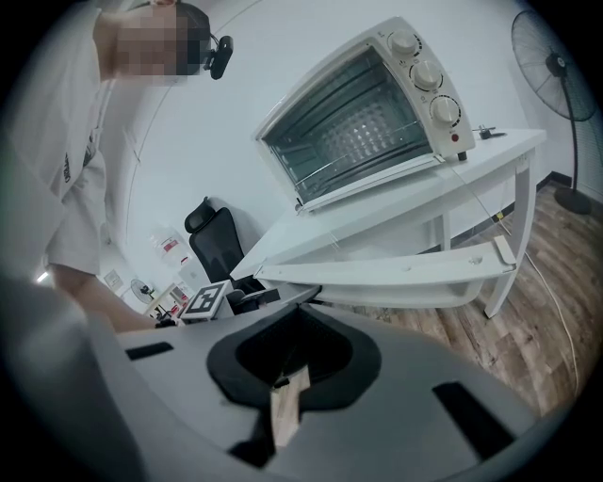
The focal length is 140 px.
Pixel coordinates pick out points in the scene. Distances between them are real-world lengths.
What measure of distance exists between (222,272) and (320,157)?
101.8 cm

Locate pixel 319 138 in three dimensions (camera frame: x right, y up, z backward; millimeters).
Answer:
(68, 351, -452)

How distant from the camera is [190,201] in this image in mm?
1005

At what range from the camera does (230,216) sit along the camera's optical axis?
0.888 metres

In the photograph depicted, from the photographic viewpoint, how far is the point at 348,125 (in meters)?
0.388

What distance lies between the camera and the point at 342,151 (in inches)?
17.62

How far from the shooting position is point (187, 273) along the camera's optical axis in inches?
46.05

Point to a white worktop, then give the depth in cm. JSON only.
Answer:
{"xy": [415, 202], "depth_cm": 18.0}

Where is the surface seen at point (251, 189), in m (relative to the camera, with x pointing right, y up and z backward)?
(-0.318, 0.295, -0.853)

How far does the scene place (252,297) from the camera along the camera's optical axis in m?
0.169

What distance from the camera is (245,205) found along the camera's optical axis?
91.7 centimetres

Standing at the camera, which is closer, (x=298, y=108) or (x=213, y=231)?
(x=298, y=108)

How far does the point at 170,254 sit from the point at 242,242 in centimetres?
86.2

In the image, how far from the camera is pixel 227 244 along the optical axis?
93.3cm

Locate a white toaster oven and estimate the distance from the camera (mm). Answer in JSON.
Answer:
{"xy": [363, 119], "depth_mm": 353}

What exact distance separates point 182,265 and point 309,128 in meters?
1.608

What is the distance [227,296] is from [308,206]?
283 mm

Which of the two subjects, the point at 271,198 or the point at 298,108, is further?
the point at 271,198

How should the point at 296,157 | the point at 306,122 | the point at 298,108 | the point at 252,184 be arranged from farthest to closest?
1. the point at 252,184
2. the point at 296,157
3. the point at 306,122
4. the point at 298,108
